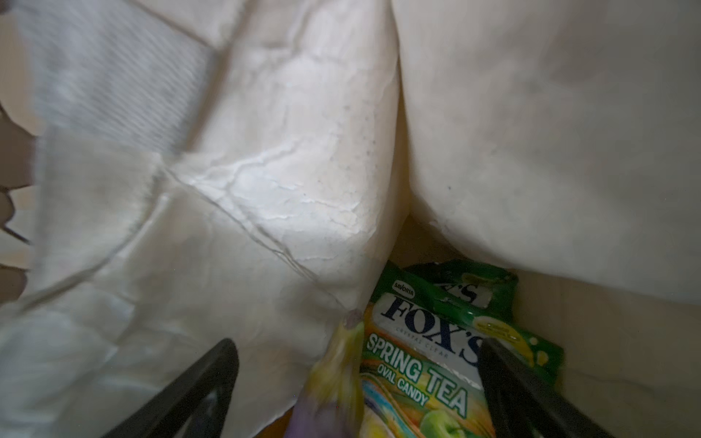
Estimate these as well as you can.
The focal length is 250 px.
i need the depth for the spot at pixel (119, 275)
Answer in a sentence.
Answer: The distance from the camera to the spot at pixel (119, 275) is 8.1 centimetres.
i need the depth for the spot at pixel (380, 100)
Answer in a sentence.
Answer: The distance from the camera to the spot at pixel (380, 100) is 8.2 centimetres.
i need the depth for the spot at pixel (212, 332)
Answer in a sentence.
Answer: The distance from the camera to the spot at pixel (212, 332) is 10.5 centimetres.
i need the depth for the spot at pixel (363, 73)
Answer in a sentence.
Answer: The distance from the camera to the spot at pixel (363, 73) is 7.4 centimetres.
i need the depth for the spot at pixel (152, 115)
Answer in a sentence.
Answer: The distance from the camera to the spot at pixel (152, 115) is 6.8 centimetres.
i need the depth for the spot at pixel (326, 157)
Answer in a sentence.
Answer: The distance from the camera to the spot at pixel (326, 157) is 8.9 centimetres.
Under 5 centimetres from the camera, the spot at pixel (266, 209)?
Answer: no
